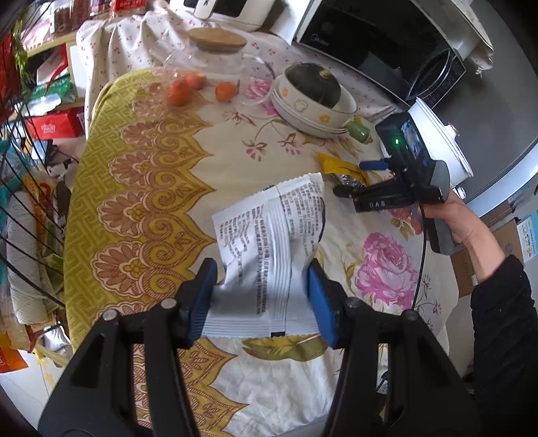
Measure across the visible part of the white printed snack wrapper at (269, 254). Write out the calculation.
Actual span ≈ 5.1 cm
Edge pixels: (220, 252), (313, 257)
Apparent span = √((313 - 220)² + (257 - 252)²) = 93 px
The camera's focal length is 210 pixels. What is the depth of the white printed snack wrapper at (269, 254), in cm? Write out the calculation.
Distance = focal length · actual span / apparent span = 210 · 5.1 / 93 = 11.5 cm
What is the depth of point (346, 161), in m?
0.35
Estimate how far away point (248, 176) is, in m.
0.26
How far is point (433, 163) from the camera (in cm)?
20.2
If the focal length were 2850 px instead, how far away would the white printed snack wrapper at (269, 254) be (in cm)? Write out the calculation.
Distance = focal length · actual span / apparent span = 2850 · 5.1 / 93 = 156.3 cm
